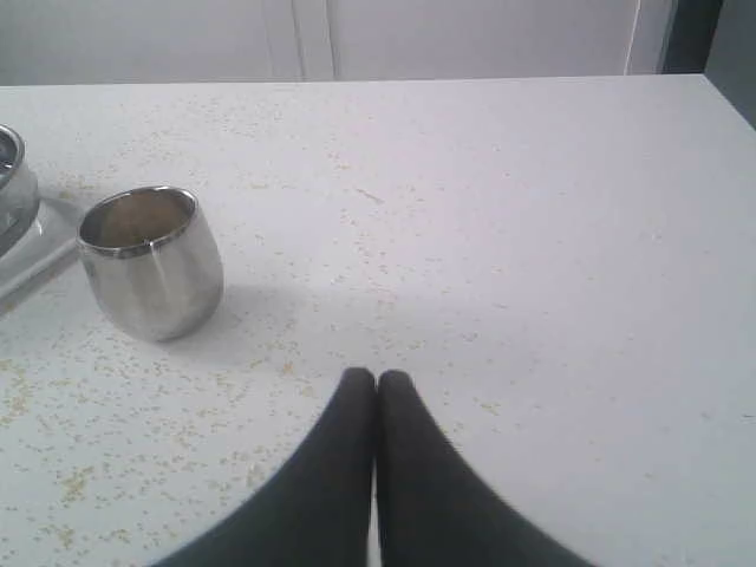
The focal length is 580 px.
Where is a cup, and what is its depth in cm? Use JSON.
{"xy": [150, 260], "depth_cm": 32.0}
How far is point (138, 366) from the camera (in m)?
0.35
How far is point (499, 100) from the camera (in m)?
0.65
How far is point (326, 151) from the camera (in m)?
0.57
